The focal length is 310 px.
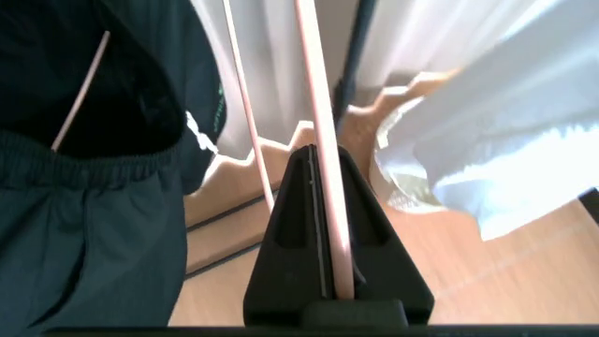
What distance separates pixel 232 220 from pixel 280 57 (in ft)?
2.234

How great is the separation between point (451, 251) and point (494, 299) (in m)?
0.216

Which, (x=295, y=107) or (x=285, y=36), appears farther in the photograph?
(x=295, y=107)

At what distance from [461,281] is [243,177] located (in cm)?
93.0

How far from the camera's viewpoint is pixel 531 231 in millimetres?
1174

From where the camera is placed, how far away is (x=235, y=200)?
122.1 cm

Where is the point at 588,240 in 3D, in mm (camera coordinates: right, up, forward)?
(1120, -273, 1154)

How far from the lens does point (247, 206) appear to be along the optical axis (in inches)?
47.93

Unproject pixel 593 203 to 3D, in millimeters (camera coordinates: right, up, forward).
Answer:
(1141, -133, 1154)

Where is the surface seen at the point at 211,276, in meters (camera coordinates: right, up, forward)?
(-0.320, -0.405, 1.142)

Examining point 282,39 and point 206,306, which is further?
point 206,306

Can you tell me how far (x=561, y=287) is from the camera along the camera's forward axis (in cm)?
110.7

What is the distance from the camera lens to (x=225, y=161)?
1.276 m

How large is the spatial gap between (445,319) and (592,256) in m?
0.619

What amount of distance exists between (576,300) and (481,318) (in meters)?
0.350

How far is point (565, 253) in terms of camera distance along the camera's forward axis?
1.144 m

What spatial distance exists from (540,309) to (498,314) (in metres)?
0.152

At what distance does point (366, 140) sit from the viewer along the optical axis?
4.083 ft

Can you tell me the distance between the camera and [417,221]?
1208mm

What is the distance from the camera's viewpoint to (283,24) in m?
0.675

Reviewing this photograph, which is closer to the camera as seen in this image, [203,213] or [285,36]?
[285,36]
